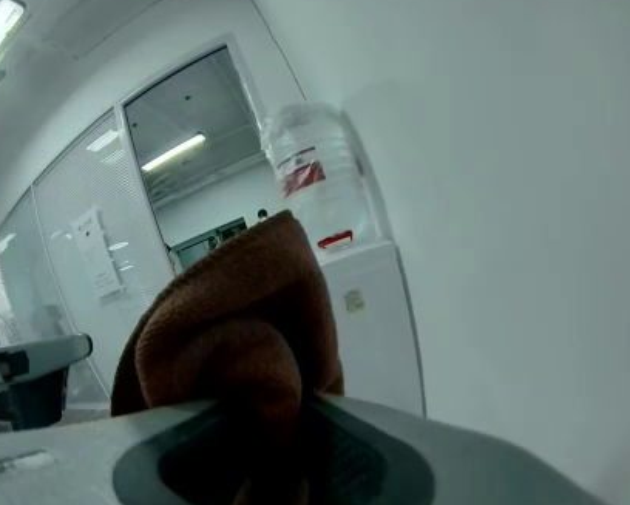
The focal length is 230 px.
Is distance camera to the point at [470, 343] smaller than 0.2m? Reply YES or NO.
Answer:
NO
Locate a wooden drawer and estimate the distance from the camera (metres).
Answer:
I don't see any wooden drawer in this image.
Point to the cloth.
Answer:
[235, 317]
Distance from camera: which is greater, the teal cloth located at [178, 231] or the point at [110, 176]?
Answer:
No teal cloth in view, so I can't say.
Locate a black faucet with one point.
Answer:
The camera can't see the black faucet from here.
